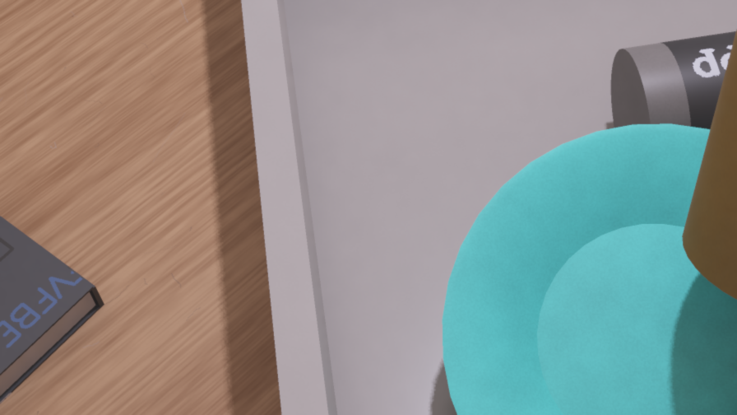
- From the camera, how far is the point at x=576, y=180?
(A) 79.6 centimeters
(B) 41.1 centimeters
(C) 21.2 centimeters
- B
- Say how far the point at x=367, y=11 is from the point at x=651, y=34.
(A) 13.0 centimeters
(B) 38.9 centimeters
(C) 22.5 centimeters
(D) 7.5 centimeters
- A
- Depth-wise, which is further back, the point at x=656, y=393 or the point at x=155, y=187?
(A) the point at x=155, y=187
(B) the point at x=656, y=393
- A
- Quick one: depth of the point at x=651, y=34?
(A) 51.7 centimeters
(B) 36.2 centimeters
- A
- How far from the camera would you say the point at x=367, y=11 is?
(A) 53.9 centimeters
(B) 20.2 centimeters
(C) 33.0 centimeters
- A
- Tell me the distance from the camera to the point at x=491, y=109.
(A) 10.8 centimeters
(B) 49.7 centimeters
(C) 106.5 centimeters
(D) 23.2 centimeters
- B
- Work out how far the point at x=689, y=30 is from the camera's viewpoint.
(A) 86.9 centimeters
(B) 146.2 centimeters
(C) 246.1 centimeters
(D) 51.6 centimeters
- D
